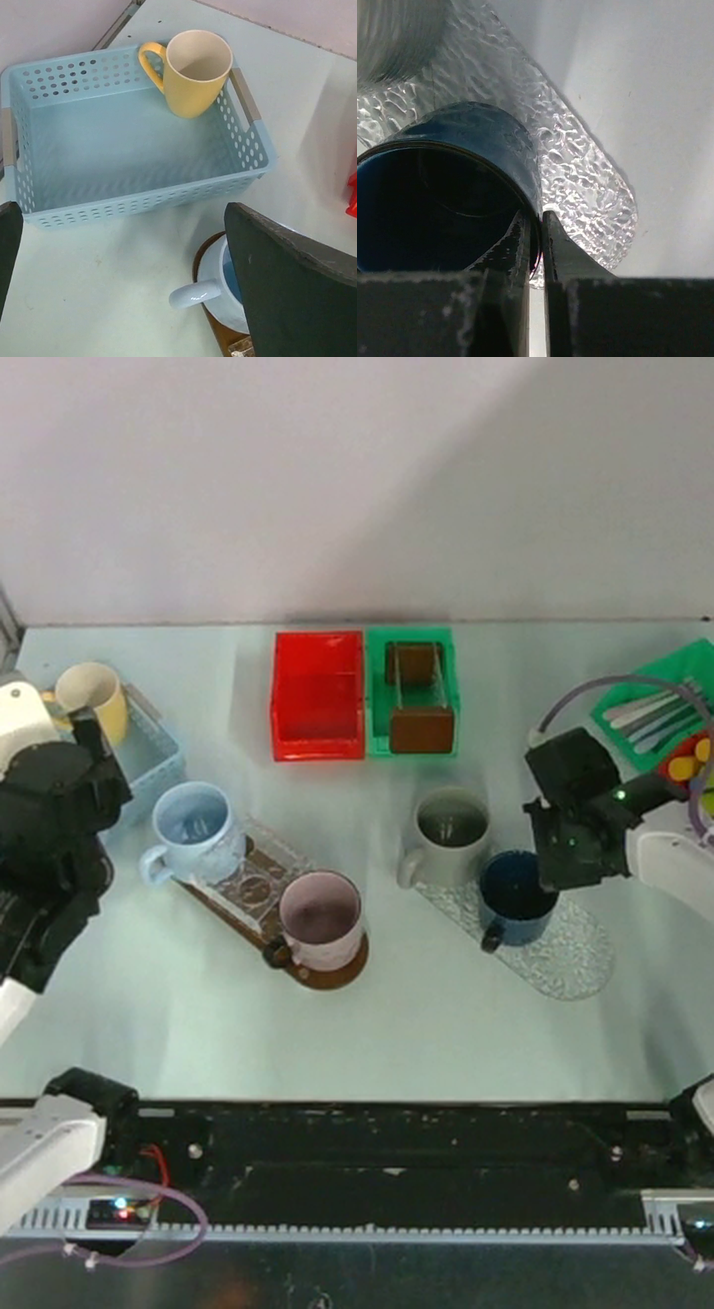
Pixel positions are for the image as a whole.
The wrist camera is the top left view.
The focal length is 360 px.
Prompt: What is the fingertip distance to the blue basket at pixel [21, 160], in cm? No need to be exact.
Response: approx 30 cm

